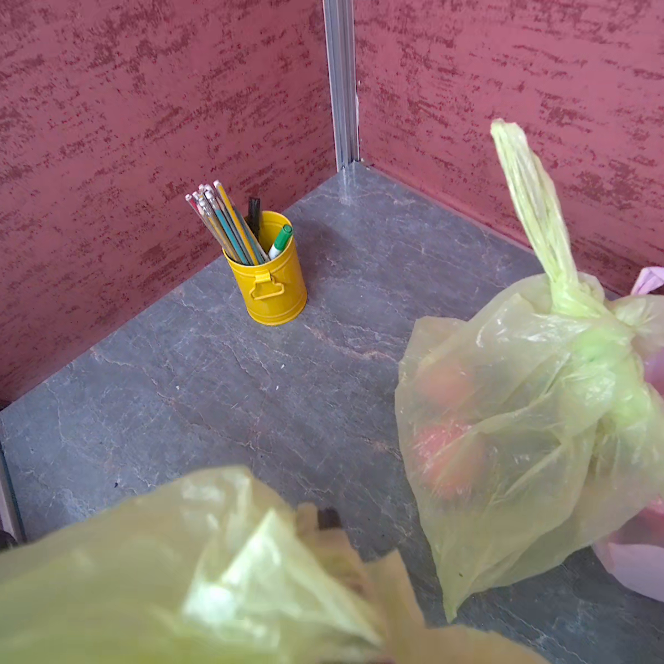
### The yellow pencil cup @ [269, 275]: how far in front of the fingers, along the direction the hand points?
14.3 in

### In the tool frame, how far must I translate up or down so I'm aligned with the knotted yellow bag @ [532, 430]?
down 3.6 in

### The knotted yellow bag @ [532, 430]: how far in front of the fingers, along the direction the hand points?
5.6 in

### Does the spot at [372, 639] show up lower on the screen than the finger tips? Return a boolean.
true

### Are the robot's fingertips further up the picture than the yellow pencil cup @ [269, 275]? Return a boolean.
false

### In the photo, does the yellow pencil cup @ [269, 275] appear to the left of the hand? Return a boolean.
true

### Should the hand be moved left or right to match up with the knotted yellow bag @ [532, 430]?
right

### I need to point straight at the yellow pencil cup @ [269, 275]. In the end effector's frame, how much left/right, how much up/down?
left 2.0 in; down 2.5 in

